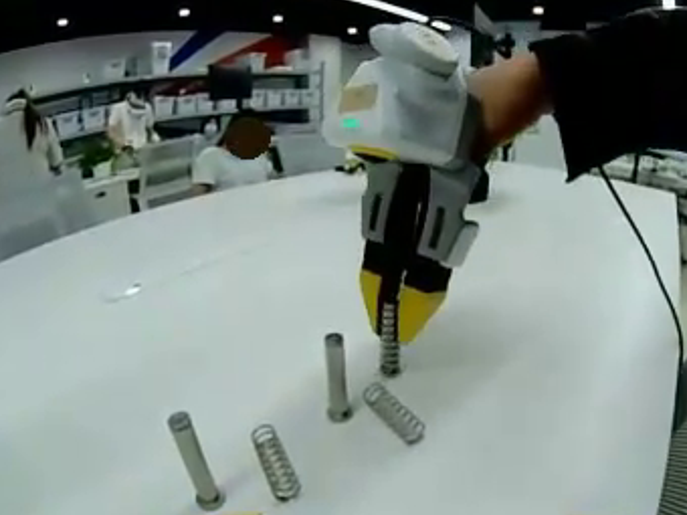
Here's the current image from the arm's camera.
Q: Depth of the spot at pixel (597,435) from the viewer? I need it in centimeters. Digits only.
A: 22
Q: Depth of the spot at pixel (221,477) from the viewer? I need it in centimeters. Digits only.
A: 22
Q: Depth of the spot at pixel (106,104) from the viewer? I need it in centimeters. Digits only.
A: 436
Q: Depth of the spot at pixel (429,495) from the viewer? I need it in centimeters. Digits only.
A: 19
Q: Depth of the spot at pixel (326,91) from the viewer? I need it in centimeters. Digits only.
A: 650
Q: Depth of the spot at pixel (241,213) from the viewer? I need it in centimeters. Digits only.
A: 93
